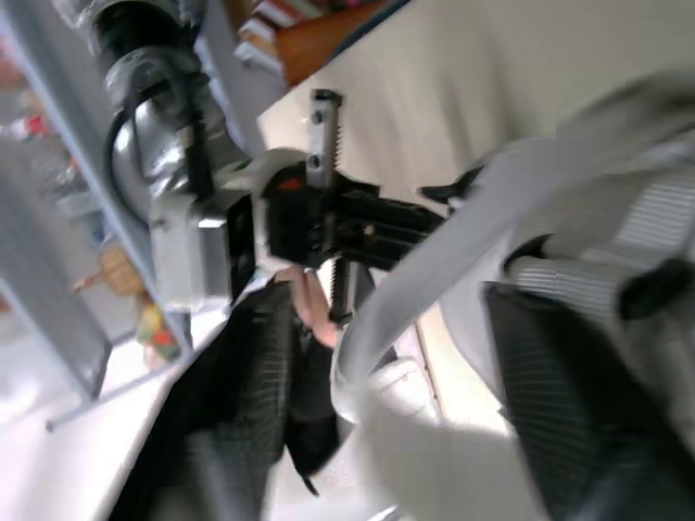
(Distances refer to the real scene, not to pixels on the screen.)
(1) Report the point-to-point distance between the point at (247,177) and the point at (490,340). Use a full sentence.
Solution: The segment joining the point at (247,177) and the point at (490,340) has a length of 145 mm.
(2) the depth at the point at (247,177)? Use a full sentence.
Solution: The image puts the point at (247,177) at a depth of 204 mm.
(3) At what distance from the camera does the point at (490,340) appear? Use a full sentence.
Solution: The distance between the lens and the point at (490,340) is 98 mm.
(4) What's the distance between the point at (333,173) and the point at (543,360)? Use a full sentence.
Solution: The point at (333,173) and the point at (543,360) sit about 142 mm from each other.
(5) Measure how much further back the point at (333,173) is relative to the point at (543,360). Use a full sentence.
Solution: The additional distance from the camera to the point at (333,173), beyond the point at (543,360), is 124 mm.
